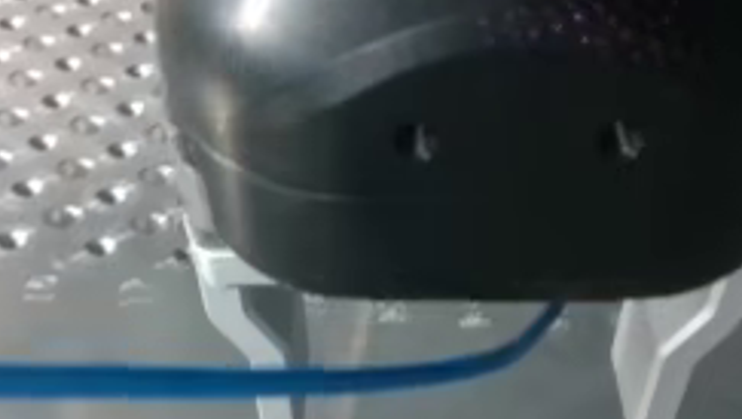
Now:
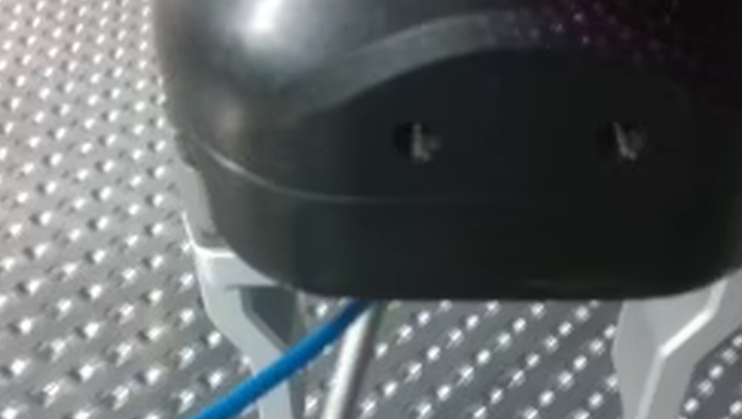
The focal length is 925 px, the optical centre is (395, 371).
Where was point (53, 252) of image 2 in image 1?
[107, 1]
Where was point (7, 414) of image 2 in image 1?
[46, 142]
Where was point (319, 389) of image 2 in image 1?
hidden
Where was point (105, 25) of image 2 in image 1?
out of view
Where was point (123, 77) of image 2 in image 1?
out of view
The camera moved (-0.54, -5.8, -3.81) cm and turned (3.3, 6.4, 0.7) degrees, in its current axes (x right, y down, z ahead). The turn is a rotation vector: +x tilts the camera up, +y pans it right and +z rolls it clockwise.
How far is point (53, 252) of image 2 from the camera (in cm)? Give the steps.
In image 1: (107, 1)
Lens distortion: small
With the camera's turn undone = (107, 1) rotated by (-3.3, -6.4, -0.7) degrees = (-8, 52)
Shift in y = 52 - 252 = -200 px
Pixels from centre = 52 - 371 = -319 px
Depth = (focal length · move down - pixels from centre · move ahead) / shift = (925 · (-5.8) - (-319) · (-3.81)) / (-200) = (-5365 - 1215.39) / (-200) = -6580.39 / (-200) = 32.9 cm
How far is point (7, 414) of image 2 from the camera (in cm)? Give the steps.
In image 1: (46, 142)
Lens distortion: small
With the camera's turn undone = (46, 142) rotated by (-3.3, -6.4, -0.7) degrees = (-75, 193)
Shift in y = 193 - 414 = -221 px
Pixels from centre = 193 - 371 = -178 px
Depth = (focal length · move down - pixels from centre · move ahead) / shift = (925 · (-5.8) - (-178) · (-3.81)) / (-221) = (-5365 - 678.18) / (-221) = -6043.18 / (-221) = 27.3 cm
